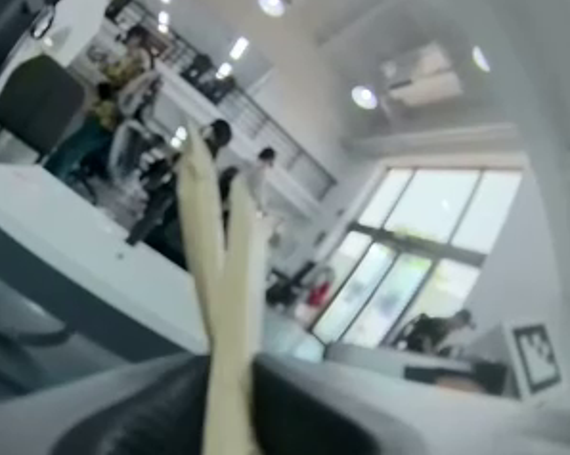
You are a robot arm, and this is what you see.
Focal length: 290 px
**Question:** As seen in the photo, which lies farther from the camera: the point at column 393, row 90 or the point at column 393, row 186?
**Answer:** the point at column 393, row 186

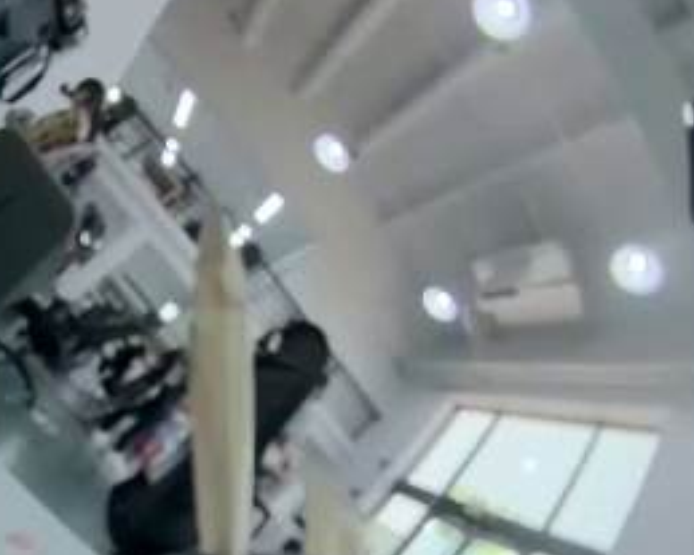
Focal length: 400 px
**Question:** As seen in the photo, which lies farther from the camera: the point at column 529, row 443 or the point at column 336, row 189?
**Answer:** the point at column 336, row 189

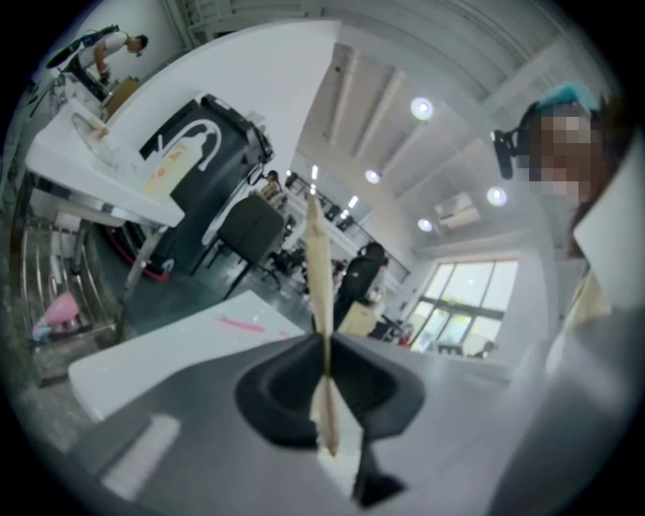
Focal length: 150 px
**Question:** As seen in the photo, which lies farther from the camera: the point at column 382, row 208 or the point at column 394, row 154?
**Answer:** the point at column 382, row 208

